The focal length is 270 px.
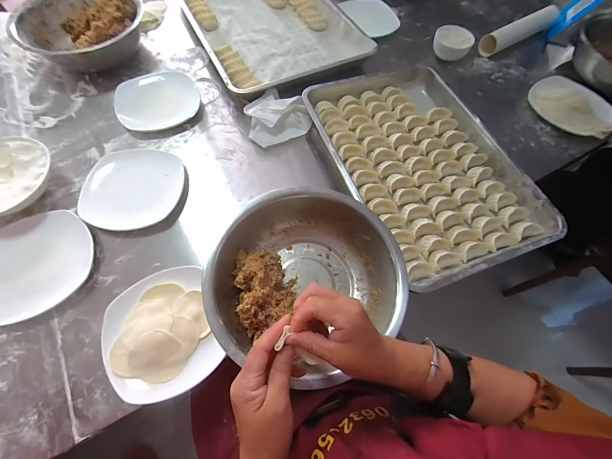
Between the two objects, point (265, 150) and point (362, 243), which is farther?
point (265, 150)

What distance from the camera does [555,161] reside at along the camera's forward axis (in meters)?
0.590

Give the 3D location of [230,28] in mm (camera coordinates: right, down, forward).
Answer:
(-205, -545, 742)

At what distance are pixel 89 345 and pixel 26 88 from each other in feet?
2.017

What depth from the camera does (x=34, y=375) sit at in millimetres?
389

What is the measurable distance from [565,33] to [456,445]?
1.059 metres

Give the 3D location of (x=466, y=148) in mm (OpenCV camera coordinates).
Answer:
(333, -169, 567)

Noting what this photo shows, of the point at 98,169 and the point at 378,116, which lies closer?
the point at 98,169

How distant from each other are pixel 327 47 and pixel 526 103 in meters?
0.501

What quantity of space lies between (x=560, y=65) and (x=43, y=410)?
1316mm

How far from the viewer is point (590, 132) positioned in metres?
0.583

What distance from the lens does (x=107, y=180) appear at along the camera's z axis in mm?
502

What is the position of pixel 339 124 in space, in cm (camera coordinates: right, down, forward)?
(7.2, -22.7, 59.4)

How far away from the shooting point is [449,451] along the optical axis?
23.8cm

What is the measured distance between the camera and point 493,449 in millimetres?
224

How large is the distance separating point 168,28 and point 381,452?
3.293ft

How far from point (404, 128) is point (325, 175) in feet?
0.654

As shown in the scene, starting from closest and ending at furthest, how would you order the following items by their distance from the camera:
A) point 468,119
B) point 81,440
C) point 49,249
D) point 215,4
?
point 81,440, point 49,249, point 468,119, point 215,4

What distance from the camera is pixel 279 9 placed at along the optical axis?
784 mm

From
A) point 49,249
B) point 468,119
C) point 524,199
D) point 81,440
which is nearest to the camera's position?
point 81,440

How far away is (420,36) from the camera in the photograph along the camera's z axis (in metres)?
0.770

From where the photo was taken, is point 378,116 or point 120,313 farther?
point 378,116

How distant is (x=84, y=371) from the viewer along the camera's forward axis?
0.395 m
